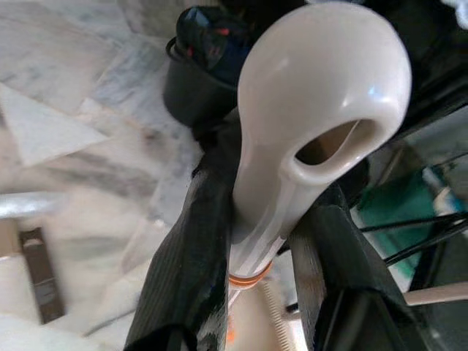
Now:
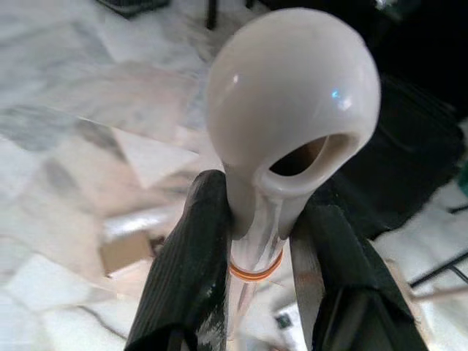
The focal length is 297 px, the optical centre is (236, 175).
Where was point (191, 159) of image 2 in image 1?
[97, 140]
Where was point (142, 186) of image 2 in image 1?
[23, 162]
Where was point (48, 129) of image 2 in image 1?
out of view
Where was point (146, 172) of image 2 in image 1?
[33, 145]
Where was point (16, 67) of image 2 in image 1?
out of view
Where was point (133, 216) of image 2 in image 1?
[1, 198]
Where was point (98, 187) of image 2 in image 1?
out of view
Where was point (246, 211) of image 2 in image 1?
on the gripper
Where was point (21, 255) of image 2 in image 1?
out of view
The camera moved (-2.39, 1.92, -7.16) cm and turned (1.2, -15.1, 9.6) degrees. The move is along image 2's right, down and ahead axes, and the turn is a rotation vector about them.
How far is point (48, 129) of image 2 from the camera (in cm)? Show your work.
Same point in image 1: out of view, so can't triangulate
Depth by eye: about 88.7 cm
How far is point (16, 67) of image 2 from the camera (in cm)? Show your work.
Same point in image 1: out of view, so can't triangulate
Depth by eye: about 94.9 cm
